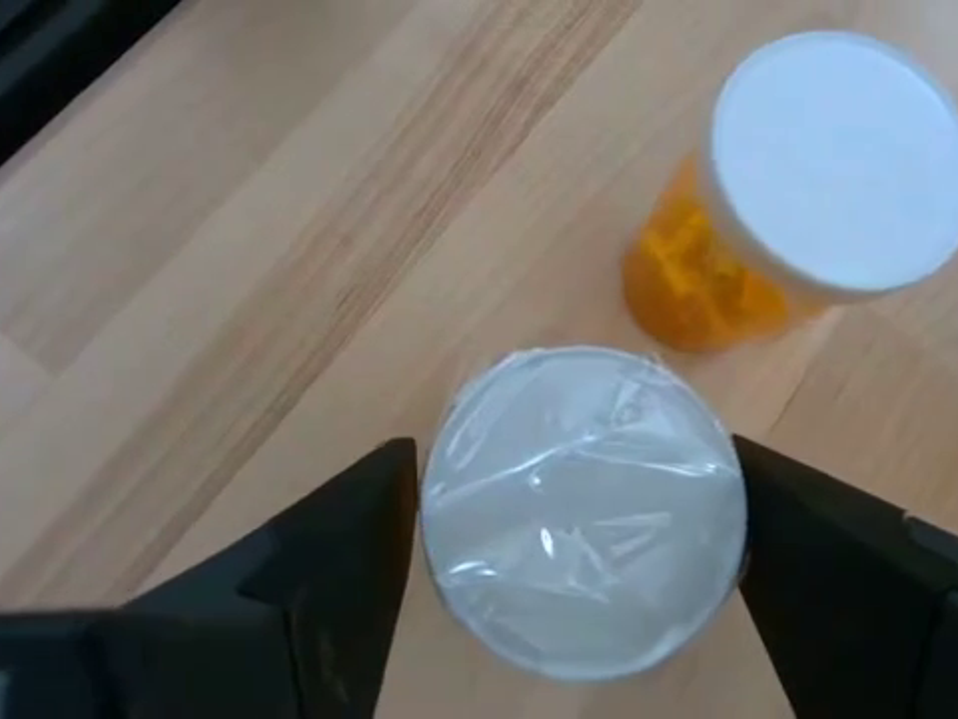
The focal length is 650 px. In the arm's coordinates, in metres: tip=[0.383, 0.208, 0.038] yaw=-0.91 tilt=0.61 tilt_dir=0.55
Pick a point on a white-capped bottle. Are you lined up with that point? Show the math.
White-capped bottle: pixel (585, 508)
Where the gripper would land, going straight down: (572, 470)
Gap right in the image: about -0.001 m
Gap up in the image: about -0.006 m
Image right, in the arm's axes = (cos(yaw), sin(yaw)) = (cos(-0.91), sin(-0.91)) = (0.614, -0.790)
Image up, in the arm's axes = (-sin(yaw), cos(yaw)) = (0.790, 0.614)
Move = gap right * image right + gap up * image up = -0.001 * (0.614, -0.790) + (-0.006) * (0.790, 0.614) = (-0.005, -0.003) m
Target = tip + move = (0.383, 0.208) + (-0.005, -0.003) = (0.378, 0.205) m
Distance to move = sqrt((-0.005)^2 + (-0.003)^2) = 0.006 m
Lined up (within 0.02 m)? 0.006 < 0.02, so yes
